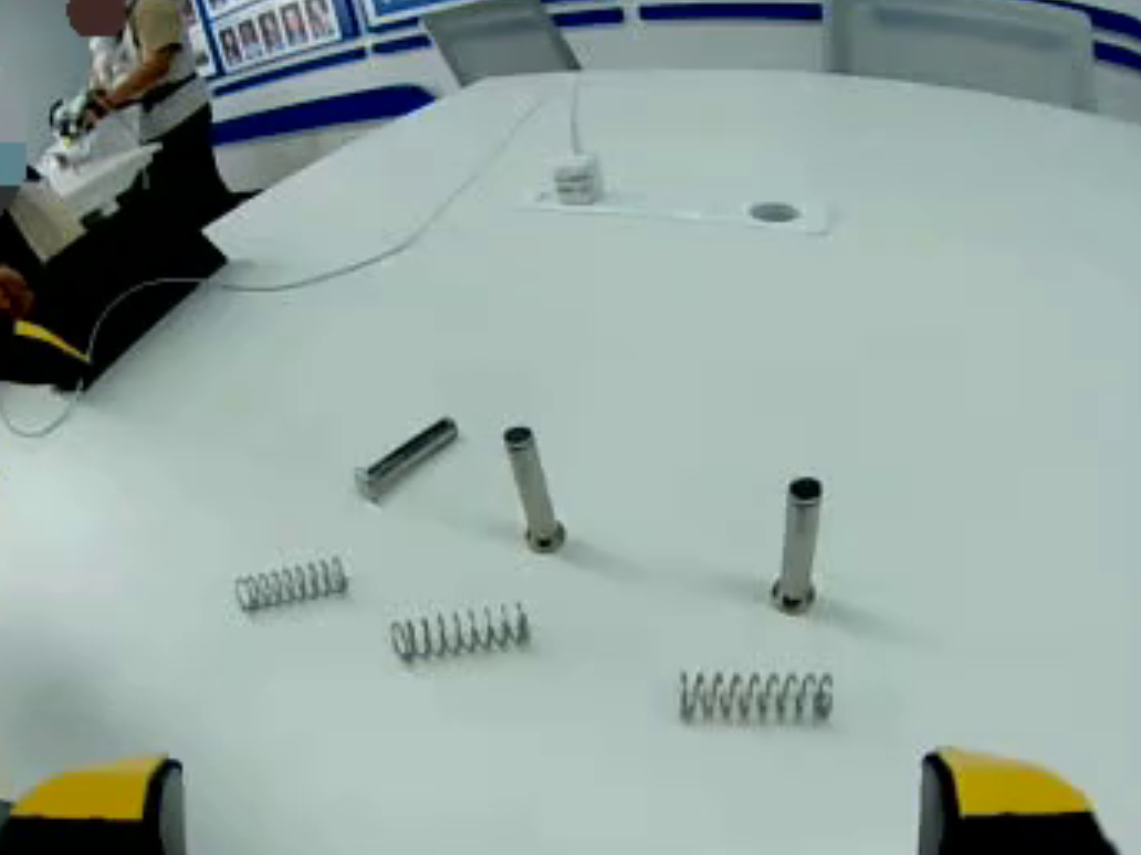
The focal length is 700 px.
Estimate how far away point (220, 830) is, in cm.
20.5
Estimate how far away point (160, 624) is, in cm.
29.0
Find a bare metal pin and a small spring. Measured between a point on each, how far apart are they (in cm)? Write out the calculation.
Bare metal pin: at (545, 531), depth: about 28.6 cm
Small spring: at (456, 631), depth: about 26.2 cm
Difference in the image plane: about 5.0 cm
Depth difference = 28.6 - 26.2 = 2.4 cm
Total distance = sqrt(difference in the image plane^2 + depth difference^2) = sqrt(5.0^2 + 2.4^2) = 5.5 cm
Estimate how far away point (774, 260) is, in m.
0.45
